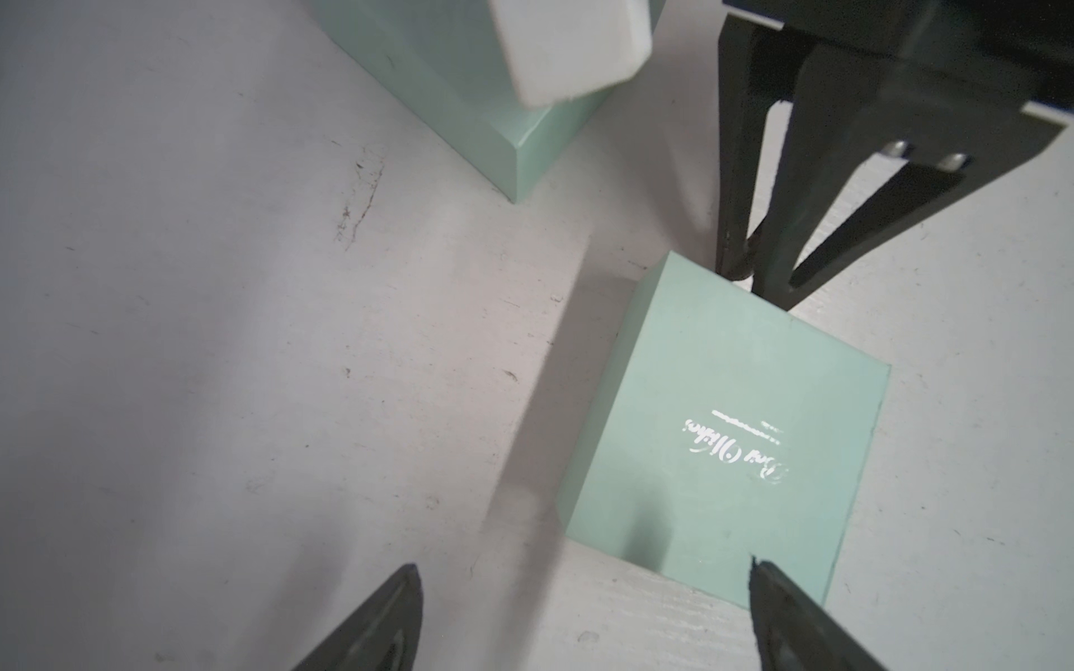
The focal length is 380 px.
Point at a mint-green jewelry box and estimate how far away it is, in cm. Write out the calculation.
Position in the image: (717, 462)
Opposite edges: (677, 580), (781, 310)
Size in the image = sqrt((781 - 677)**2 + (580 - 310)**2) = 289 px
Real size ~ 8.8 cm
Depth = focal length * real size / size in the image = 380 * 8.8 / 289 = 11.6 cm
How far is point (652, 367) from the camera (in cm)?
11.8
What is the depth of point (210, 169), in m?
0.13
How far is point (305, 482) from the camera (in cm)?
13.1
